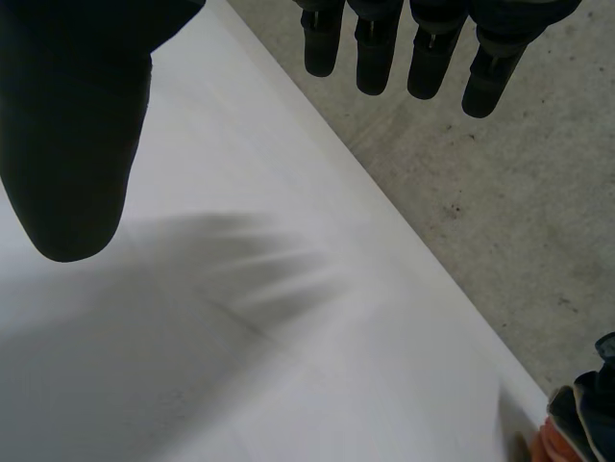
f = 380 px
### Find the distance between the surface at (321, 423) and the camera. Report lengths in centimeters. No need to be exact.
20

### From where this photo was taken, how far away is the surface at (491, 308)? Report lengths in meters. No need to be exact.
0.61

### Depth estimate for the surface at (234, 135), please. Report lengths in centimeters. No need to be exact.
35

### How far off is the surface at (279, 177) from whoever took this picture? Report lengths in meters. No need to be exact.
0.36

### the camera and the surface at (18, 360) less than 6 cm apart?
No.

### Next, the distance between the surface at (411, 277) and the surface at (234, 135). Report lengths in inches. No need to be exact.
10

